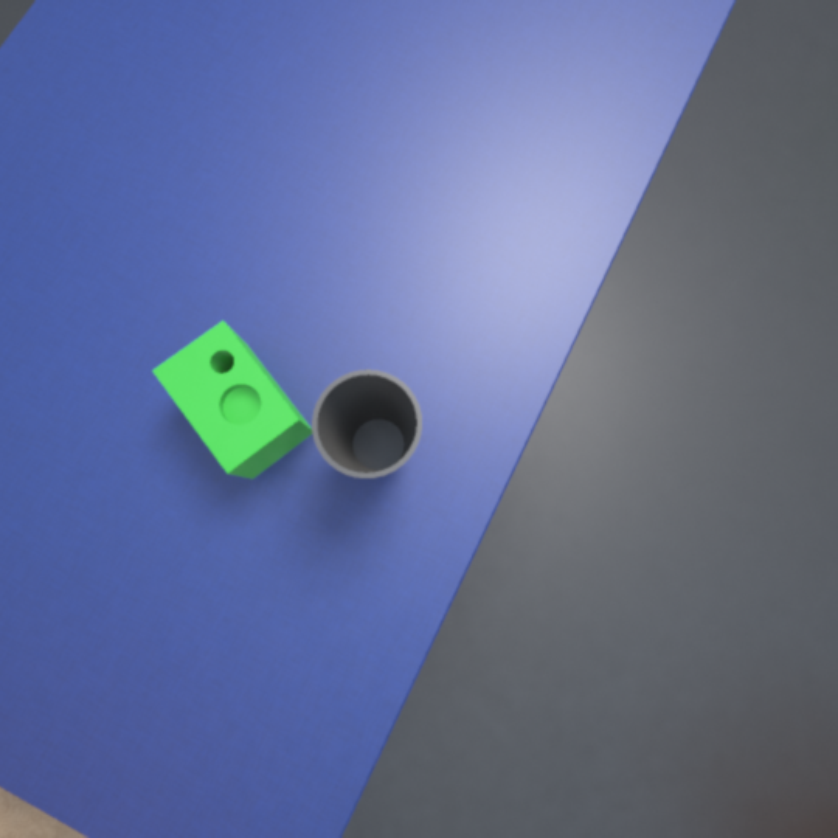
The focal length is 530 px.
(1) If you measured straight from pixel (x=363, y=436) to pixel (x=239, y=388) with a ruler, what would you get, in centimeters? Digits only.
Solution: 9.9
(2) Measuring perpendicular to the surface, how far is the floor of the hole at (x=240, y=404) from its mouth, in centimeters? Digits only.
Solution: 0.8
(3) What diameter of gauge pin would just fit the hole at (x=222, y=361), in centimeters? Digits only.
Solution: 1.7
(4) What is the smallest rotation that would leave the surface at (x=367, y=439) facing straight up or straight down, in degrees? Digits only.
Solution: 0
